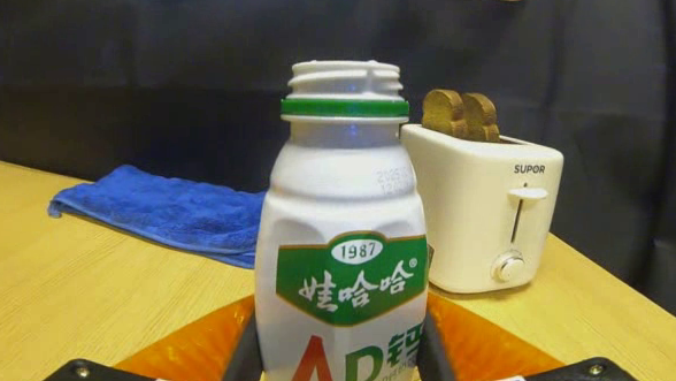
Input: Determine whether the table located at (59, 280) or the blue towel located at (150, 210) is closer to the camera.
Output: the table
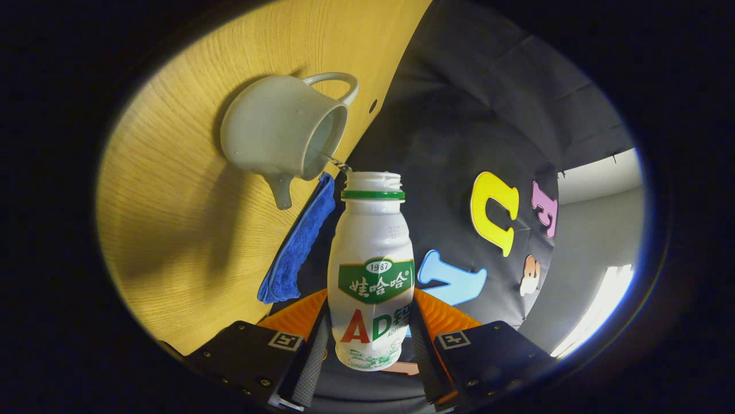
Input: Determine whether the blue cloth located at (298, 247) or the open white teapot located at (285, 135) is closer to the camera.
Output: the open white teapot
